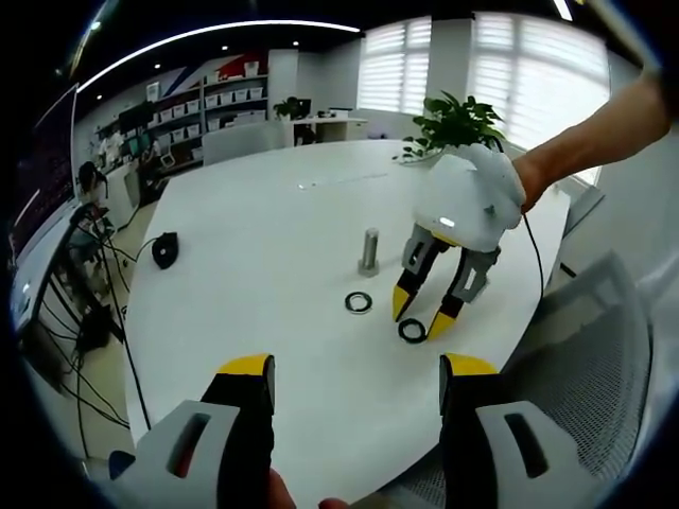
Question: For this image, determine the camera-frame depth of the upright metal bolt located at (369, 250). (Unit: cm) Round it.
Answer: Depth: 30 centimetres.

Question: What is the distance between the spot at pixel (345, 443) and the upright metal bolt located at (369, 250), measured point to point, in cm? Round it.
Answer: Roughly 24 centimetres in a straight line.

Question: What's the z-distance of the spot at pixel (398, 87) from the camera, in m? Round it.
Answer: 2.72 metres.

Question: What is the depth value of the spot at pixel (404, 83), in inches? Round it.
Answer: 102 inches.

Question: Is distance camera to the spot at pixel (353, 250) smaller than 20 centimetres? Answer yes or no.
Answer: No

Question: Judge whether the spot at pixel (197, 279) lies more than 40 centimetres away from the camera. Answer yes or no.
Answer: No

